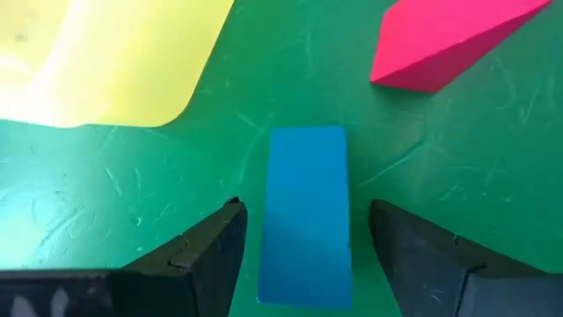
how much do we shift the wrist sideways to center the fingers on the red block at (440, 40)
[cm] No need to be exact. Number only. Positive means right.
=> +3
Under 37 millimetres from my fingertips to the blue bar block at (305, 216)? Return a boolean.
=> true
